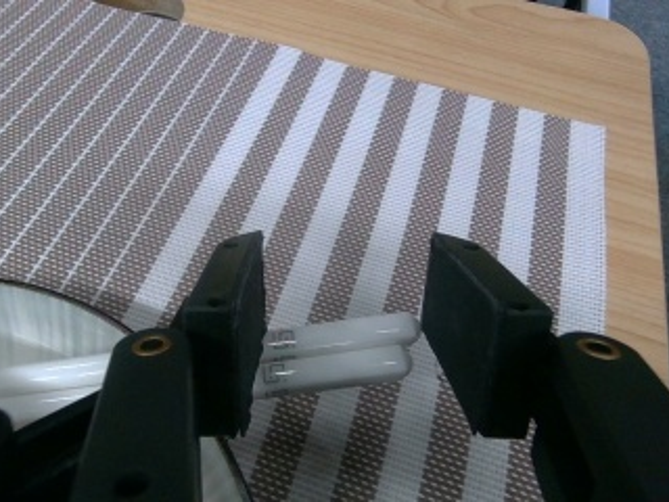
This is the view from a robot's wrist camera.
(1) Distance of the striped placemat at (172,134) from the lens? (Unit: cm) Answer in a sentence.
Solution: The distance between the lens and the striped placemat at (172,134) is 18.2 cm.
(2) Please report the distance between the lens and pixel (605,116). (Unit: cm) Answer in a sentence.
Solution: Pixel (605,116) is at a depth of 20.9 cm.
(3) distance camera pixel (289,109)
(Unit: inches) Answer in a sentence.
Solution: The depth of pixel (289,109) is 7.7 in.
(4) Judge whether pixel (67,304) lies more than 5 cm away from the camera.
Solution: yes
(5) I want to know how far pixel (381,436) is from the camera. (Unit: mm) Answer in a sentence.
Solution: Relative to the camera, pixel (381,436) sits at a depth of 133 mm.
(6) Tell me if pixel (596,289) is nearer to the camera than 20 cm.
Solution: yes
